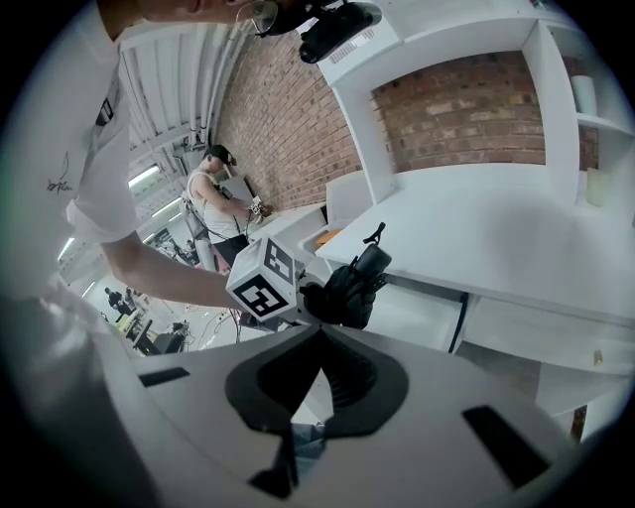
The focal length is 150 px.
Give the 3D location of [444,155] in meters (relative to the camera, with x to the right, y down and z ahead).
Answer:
(0.560, -0.439, 0.495)

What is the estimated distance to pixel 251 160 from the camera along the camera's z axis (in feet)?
5.694

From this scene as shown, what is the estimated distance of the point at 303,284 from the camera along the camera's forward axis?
24.7 centimetres

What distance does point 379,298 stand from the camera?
447 millimetres

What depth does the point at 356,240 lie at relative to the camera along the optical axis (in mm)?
415

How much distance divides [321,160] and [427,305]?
109.4 centimetres

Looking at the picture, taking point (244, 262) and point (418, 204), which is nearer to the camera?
point (244, 262)

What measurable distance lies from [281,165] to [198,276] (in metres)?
1.504

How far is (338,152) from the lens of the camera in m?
0.879

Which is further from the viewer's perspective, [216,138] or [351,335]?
[216,138]

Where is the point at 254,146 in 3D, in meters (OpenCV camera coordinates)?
(-0.773, -1.259, 1.495)

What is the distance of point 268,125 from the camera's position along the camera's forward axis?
1.137m

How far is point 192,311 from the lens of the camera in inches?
82.96

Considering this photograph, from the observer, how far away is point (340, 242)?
0.442 metres

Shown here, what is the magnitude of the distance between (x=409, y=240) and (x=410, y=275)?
106 millimetres

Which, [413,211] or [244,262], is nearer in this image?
[244,262]

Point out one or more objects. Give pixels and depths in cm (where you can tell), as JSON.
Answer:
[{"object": "drawer", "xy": [421, 308], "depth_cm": 33.6}, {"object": "person", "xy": [213, 204]}, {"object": "umbrella", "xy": [372, 262], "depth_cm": 20.3}, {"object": "white desk", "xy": [496, 238]}, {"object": "brick wall", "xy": [466, 110]}]

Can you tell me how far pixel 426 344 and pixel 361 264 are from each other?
0.960ft
